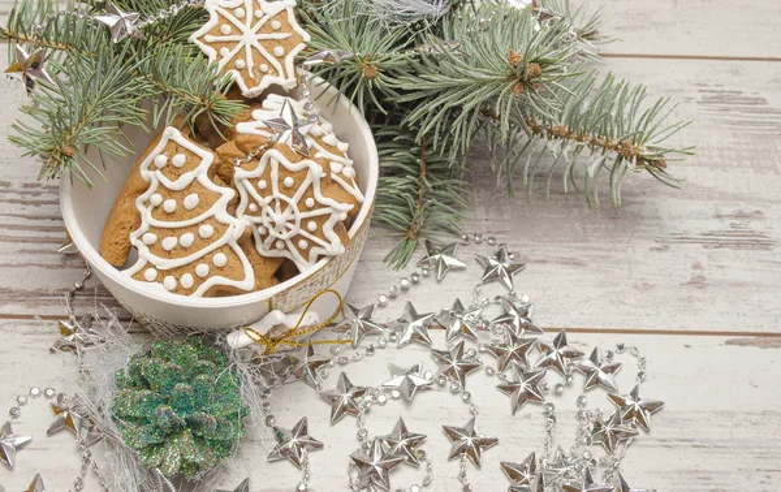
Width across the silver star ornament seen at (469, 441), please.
About 2.6 cm

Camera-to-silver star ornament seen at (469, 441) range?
About 65.8 cm

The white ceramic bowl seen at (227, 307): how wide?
About 13.5 cm

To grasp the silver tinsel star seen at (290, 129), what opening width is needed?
About 2.5 cm

